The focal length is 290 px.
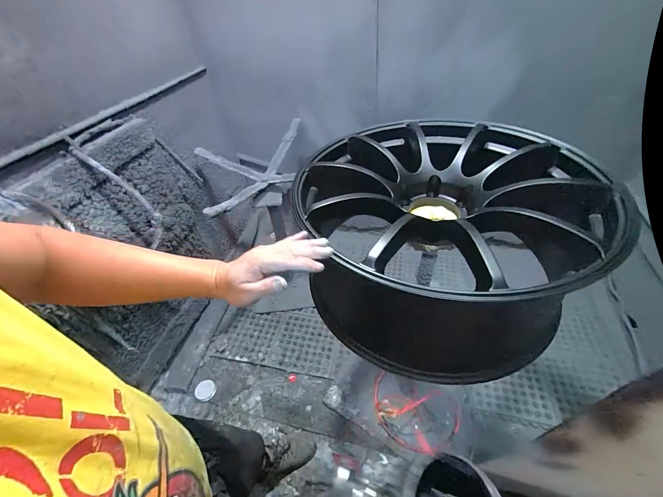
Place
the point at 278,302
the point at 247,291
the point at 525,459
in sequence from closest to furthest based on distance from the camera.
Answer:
1. the point at 247,291
2. the point at 525,459
3. the point at 278,302

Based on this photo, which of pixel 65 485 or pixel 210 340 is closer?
pixel 65 485

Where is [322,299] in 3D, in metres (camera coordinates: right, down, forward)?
(-0.020, 0.115, 0.651)

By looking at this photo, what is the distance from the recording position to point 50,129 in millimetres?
863

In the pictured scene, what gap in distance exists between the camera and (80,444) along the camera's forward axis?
0.215 metres

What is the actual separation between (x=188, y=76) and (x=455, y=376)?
1.503m

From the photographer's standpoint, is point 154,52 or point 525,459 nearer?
point 525,459

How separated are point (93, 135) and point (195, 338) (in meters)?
1.020

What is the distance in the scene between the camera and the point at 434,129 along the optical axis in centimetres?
78.3

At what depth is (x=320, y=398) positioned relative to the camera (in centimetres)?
129.1

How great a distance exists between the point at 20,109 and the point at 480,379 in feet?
4.357

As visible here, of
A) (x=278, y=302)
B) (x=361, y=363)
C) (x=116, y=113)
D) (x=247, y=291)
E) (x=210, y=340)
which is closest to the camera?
(x=247, y=291)

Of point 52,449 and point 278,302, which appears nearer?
point 52,449

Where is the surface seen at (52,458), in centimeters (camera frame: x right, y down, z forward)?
(-19.1, 14.4, 19.7)

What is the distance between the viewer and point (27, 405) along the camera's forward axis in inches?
7.50

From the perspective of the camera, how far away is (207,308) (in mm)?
1645

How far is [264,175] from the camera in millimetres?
1324

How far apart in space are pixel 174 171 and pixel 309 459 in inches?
52.87

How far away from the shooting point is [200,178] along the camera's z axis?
1497 millimetres

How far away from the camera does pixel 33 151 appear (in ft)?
2.695

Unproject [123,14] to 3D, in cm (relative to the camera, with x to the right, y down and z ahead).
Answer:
(-77.9, -87.5, 107.4)

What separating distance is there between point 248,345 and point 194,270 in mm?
1220

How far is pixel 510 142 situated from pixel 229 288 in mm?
762
